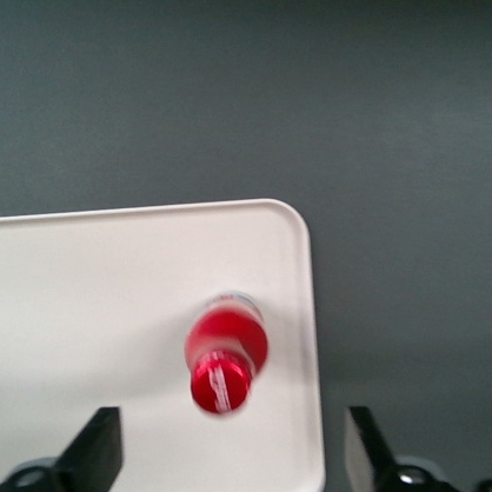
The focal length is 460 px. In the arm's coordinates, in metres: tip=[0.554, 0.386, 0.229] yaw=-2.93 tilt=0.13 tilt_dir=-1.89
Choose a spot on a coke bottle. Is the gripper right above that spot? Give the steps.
Coke bottle: at (225, 359)
Spot straight below the gripper: (229, 370)
Error right in the image ≈ -0.002 m
Error up in the image ≈ 0.005 m
Image right, in the arm's axes = (cos(yaw), sin(yaw)) = (cos(-2.93), sin(-2.93)) = (-0.978, -0.210)
Image up, in the arm's axes = (-sin(yaw), cos(yaw)) = (0.210, -0.978)
Move = error right · image right + error up · image up = -0.002 · (-0.978, -0.210) + 0.005 · (0.210, -0.978) = (0.003, -0.004) m
Target = tip + move = (0.554, 0.386) + (0.003, -0.004) = (0.557, 0.382) m
Distance to move = √(0.003² + (-0.004)²) = 0.005 m
Lined up (within 0.02 m)? 0.005 < 0.02, so yes
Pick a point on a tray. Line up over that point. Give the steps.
Tray: at (18, 359)
Spot straight below the gripper: (229, 370)
Error right in the image ≈ -0.173 m
Error up in the image ≈ -0.022 m (measured parallel to the ground, though from here the point appears above the landing spot)
Image right, in the arm's axes = (cos(yaw), sin(yaw)) = (cos(-2.93), sin(-2.93)) = (-0.978, -0.210)
Image up, in the arm's axes = (-sin(yaw), cos(yaw)) = (0.210, -0.978)
Move = error right · image right + error up · image up = -0.173 · (-0.978, -0.210) + (-0.022) · (0.210, -0.978) = (0.165, 0.058) m
Target = tip + move = (0.554, 0.386) + (0.165, 0.058) = (0.719, 0.444) m
Distance to move = √(0.165² + 0.058²) = 0.175 m
Lined up before the move (within 0.02 m)? 0.175 ≥ 0.02, so no
